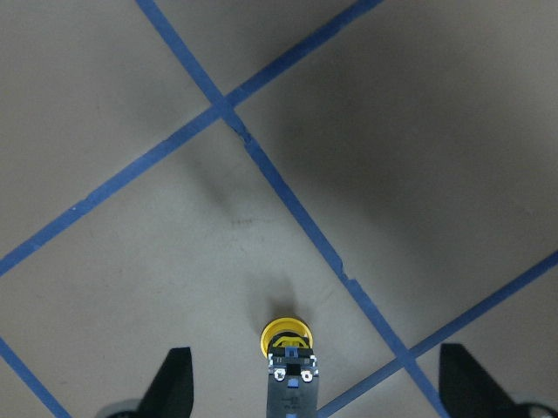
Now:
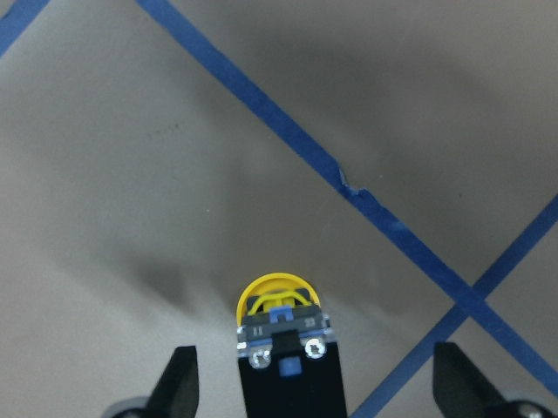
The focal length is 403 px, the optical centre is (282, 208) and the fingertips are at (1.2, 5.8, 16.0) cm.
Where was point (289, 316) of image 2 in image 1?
[295, 353]
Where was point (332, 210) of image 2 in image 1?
[332, 288]
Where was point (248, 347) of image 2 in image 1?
[273, 368]
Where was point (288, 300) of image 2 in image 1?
[296, 342]
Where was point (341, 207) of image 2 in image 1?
[338, 287]
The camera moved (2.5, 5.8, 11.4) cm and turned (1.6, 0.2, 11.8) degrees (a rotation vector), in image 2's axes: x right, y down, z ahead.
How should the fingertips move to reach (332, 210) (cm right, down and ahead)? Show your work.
Same point in image 1: (332, 288)
Lens distortion: small
Corrected for the turn = (332, 288) rotated by (-1.6, -0.2, -11.8) degrees = (347, 288)
Disparity in y = 288 - 210 = 78 px
Pixels from centre = 288 - 208 = 80 px
Depth = (focal length * move down - pixels from centre * move ahead) / disparity = (403 * 5.8 - 80 * 11.4) / 78 = (2337.4 - 912) / 78 = 1425.4 / 78 = 18.3 cm
Right of the camera = (x - centre x) * depth / focal length = (332 - 282) * 18.3 / 403 = 2.3 cm
Down from the camera = (y - centre y) * depth / focal length = (210 - 208) * 18.3 / 403 = 0.1 cm
From the fingertips = (right, down, depth) - fingertips = (2.3, 0.1, 18.3) - (1.2, 5.8, 16.0) = (1.1, -5.7, 2.3) cm
Between the fingers? no
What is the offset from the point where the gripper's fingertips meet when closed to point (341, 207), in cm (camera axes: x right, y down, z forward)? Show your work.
Same point in image 1: (338, 287)
Lens distortion: small
Corrected for the turn = (338, 287) rotated by (-1.6, -0.2, -11.8) degrees = (353, 286)
Disparity in y = 286 - 207 = 79 px
Pixels from centre = 286 - 208 = 78 px
Depth = (focal length * move down - pixels from centre * move ahead) / disparity = (403 * 5.8 - 78 * 11.4) / 79 = (2337.4 - 889.2) / 79 = 1448.2 / 79 = 18.3 cm
Right of the camera = (x - centre x) * depth / focal length = (341 - 282) * 18.3 / 403 = 2.7 cm
Down from the camera = (y - centre y) * depth / focal length = (207 - 208) * 18.3 / 403 = 0.0 cm
From the fingertips = (right, down, depth) - fingertips = (2.7, 0.0, 18.3) - (1.2, 5.8, 16.0) = (1.5, -5.8, 2.3) cm
Between the fingers? no
